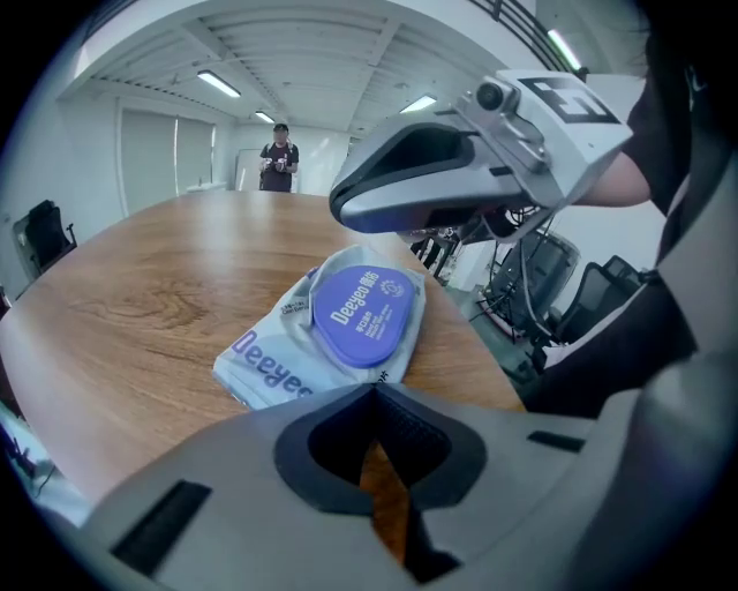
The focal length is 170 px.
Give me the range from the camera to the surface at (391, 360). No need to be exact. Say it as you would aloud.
Thirteen centimetres.
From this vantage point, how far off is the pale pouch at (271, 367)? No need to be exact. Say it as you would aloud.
Eleven centimetres.
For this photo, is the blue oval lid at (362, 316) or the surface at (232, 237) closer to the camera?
The blue oval lid at (362, 316).
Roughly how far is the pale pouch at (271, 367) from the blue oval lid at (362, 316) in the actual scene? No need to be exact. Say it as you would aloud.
Eight centimetres.
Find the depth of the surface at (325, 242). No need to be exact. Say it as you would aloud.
Thirty centimetres.
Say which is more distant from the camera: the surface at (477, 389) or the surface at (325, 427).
The surface at (477, 389).
